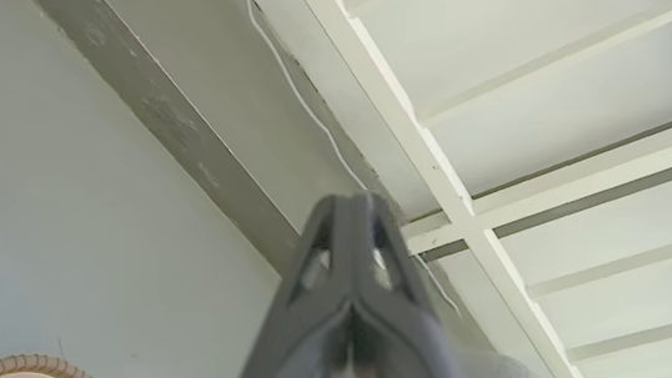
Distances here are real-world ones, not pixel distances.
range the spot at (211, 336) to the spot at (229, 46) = 15.3 in
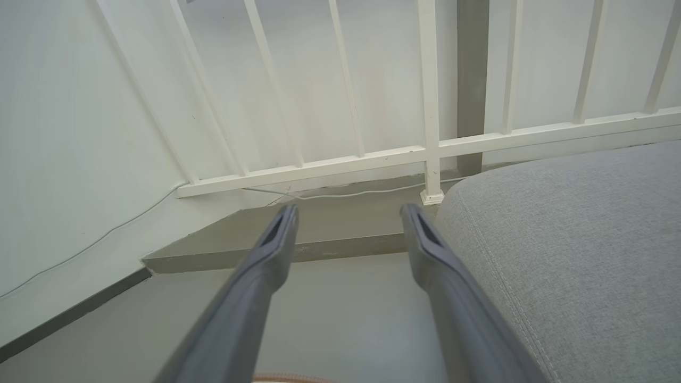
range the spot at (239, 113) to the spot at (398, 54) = 23.0 in
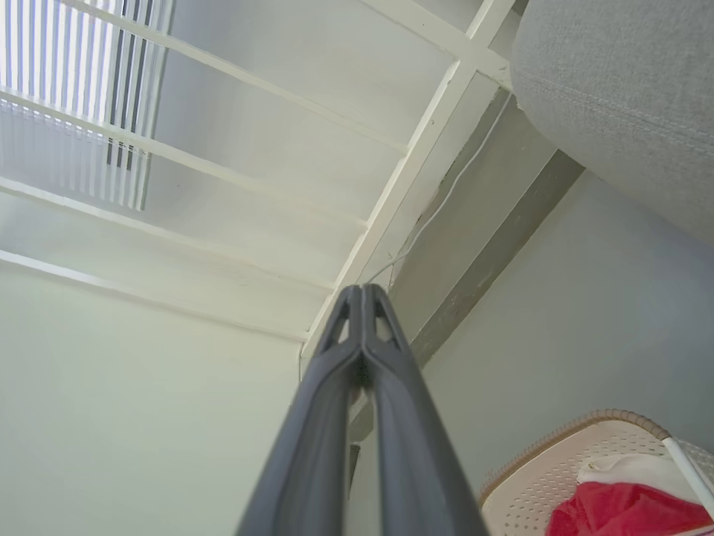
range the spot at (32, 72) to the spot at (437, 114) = 30.4 in
